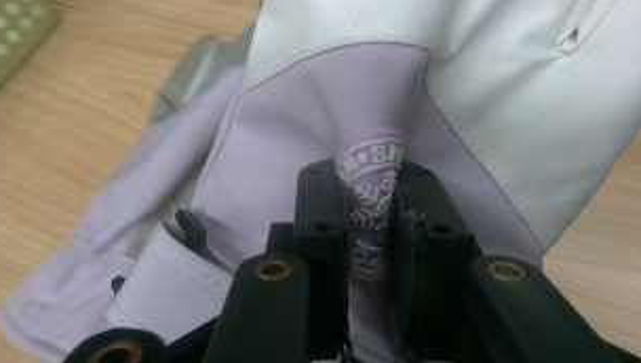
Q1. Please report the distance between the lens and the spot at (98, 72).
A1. ~0.366 m.

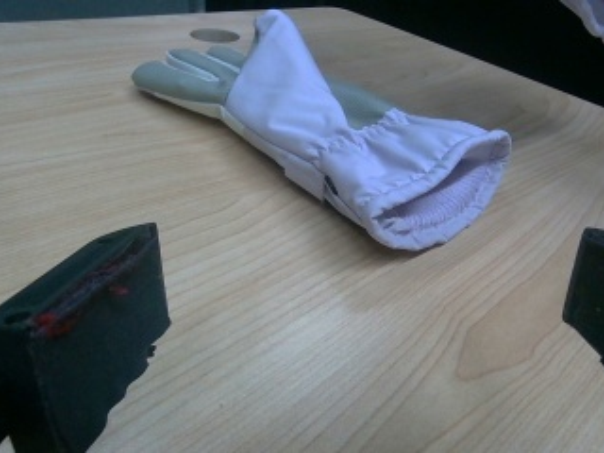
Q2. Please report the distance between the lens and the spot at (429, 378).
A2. ~0.141 m.

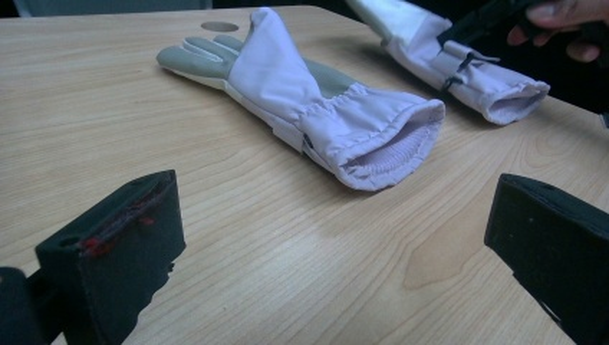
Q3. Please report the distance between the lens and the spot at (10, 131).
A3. ~0.196 m.

